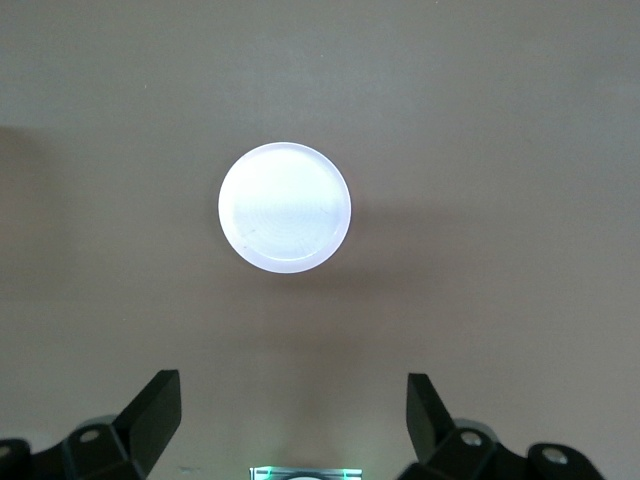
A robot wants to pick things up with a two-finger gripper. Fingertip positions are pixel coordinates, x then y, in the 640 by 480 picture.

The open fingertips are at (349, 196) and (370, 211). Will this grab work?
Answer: No

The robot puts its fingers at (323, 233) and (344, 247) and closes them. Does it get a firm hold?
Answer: Yes

